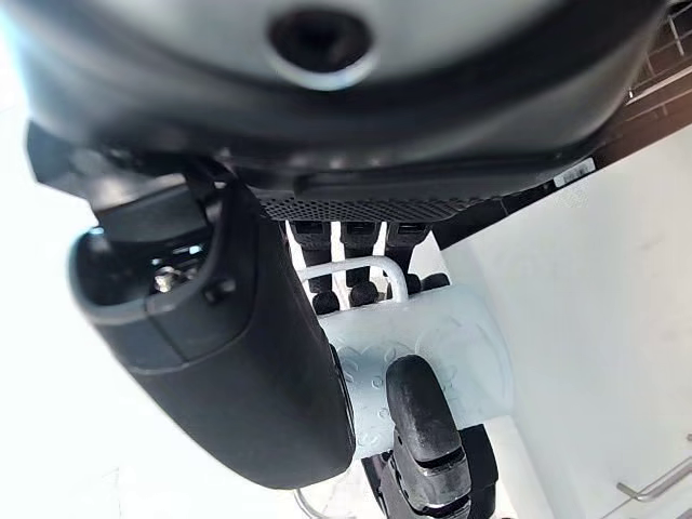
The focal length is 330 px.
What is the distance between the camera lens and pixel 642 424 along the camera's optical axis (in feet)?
1.257

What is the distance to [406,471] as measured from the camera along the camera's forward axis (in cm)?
12.9

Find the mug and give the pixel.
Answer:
(433, 347)

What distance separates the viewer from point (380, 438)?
5.28 inches

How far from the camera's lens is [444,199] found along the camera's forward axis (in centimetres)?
6.8

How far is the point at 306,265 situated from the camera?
6.85 inches

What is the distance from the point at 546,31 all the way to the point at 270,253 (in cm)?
5.4

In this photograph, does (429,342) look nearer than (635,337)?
Yes

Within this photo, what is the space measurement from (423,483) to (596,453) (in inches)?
13.95

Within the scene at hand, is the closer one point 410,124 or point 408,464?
point 410,124

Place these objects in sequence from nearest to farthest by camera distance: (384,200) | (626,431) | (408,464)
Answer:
1. (384,200)
2. (408,464)
3. (626,431)

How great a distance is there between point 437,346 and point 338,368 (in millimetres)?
44

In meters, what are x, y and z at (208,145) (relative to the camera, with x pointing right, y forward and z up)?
(-0.021, 0.049, 0.019)

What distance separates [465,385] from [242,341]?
112 millimetres

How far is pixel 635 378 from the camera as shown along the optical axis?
15.00 inches

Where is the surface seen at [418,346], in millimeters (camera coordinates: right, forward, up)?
(32, 140, -32)

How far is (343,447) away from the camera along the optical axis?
102 mm

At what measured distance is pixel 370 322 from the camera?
0.472 ft
